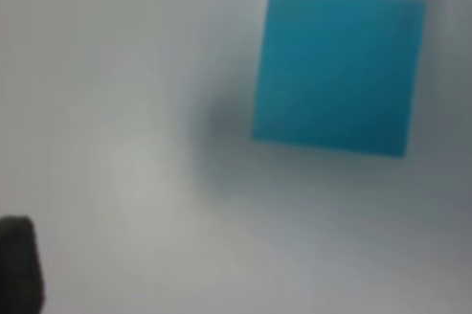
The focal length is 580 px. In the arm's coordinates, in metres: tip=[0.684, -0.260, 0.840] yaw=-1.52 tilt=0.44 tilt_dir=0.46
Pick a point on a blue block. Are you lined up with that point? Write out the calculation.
Blue block: pixel (341, 52)
Spot straight below the gripper: (280, 182)
Error right in the picture ≈ 0.019 m
Error up in the picture ≈ 0.040 m
Picture right, in the arm's axes = (cos(yaw), sin(yaw)) = (cos(-1.52), sin(-1.52)) = (0.051, -0.999)
Picture up, in the arm's axes = (-sin(yaw), cos(yaw)) = (0.999, 0.051)
Move = error right · picture right + error up · picture up = 0.019 · (0.051, -0.999) + 0.040 · (0.999, 0.051) = (0.041, -0.017) m
Goal = tip + move = (0.684, -0.260) + (0.041, -0.017) = (0.725, -0.277) m
Distance to move = √(0.041² + (-0.017)²) = 0.044 m
Lined up (within 0.02 m)? 0.044 ≥ 0.02, so no
